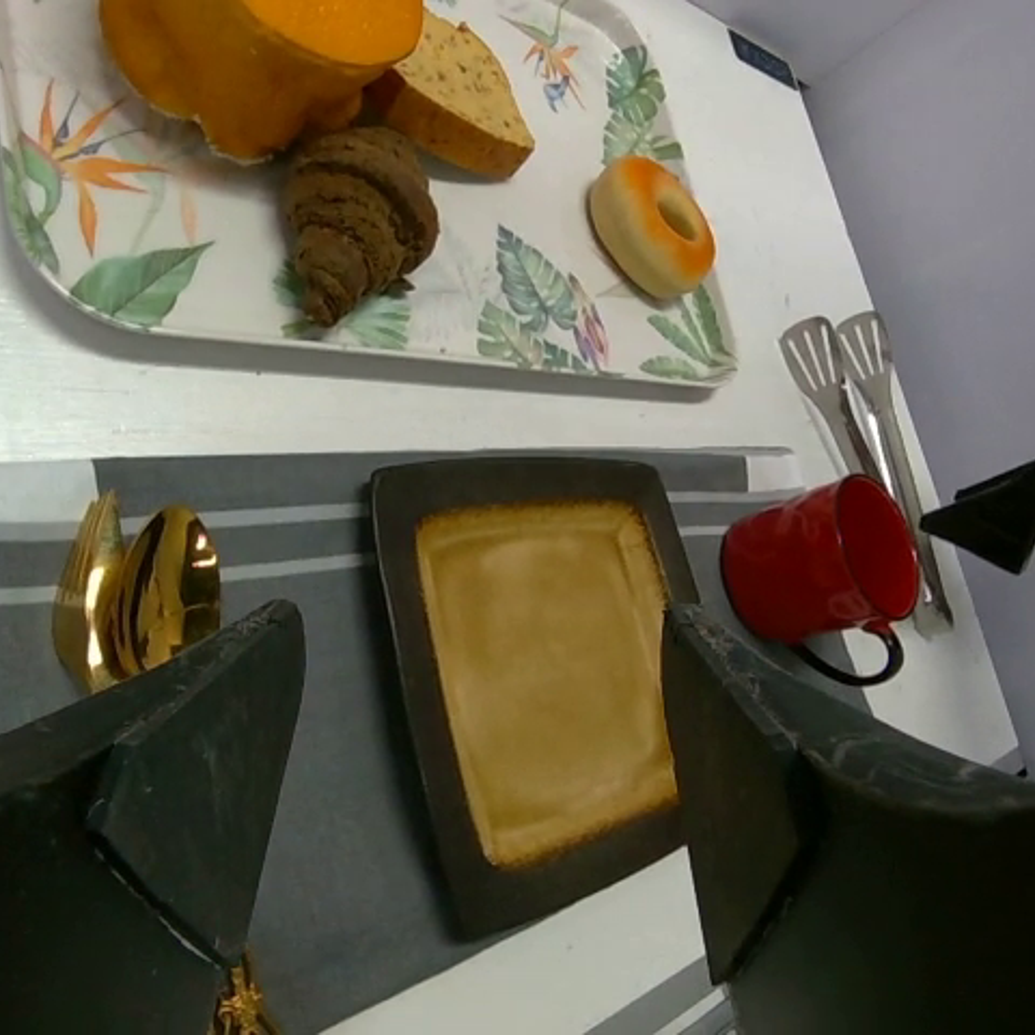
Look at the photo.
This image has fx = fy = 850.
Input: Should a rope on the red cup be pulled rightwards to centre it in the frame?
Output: No.
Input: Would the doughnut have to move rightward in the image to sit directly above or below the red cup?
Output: Yes.
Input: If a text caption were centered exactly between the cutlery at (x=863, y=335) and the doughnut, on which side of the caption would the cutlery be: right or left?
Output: Right.
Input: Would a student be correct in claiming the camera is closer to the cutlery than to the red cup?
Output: No.
